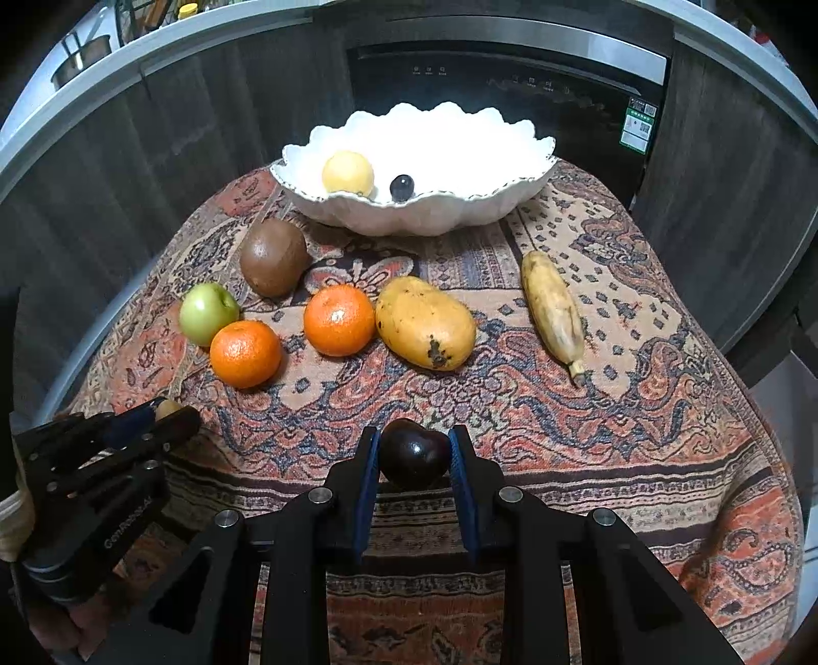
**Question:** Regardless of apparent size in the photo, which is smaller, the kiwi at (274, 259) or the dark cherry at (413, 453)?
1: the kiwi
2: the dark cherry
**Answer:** 2

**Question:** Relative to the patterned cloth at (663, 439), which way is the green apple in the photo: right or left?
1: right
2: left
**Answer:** 2

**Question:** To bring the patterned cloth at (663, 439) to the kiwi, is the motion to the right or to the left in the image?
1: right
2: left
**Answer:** 2

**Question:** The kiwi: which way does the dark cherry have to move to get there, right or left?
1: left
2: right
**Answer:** 1

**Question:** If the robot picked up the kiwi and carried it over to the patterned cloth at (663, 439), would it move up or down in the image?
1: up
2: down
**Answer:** 2

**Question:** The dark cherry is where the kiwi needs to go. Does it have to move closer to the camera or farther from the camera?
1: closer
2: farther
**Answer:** 1

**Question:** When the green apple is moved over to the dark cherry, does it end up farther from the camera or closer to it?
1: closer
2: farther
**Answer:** 1

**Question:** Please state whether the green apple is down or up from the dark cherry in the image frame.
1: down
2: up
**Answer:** 2

